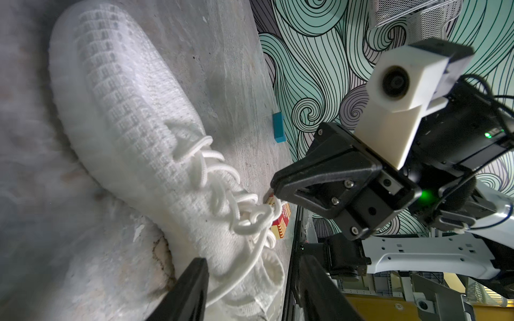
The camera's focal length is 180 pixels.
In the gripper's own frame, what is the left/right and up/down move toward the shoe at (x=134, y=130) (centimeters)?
6.3 to the left, then 5.9 up

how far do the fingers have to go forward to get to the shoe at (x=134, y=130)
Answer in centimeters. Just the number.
3.1

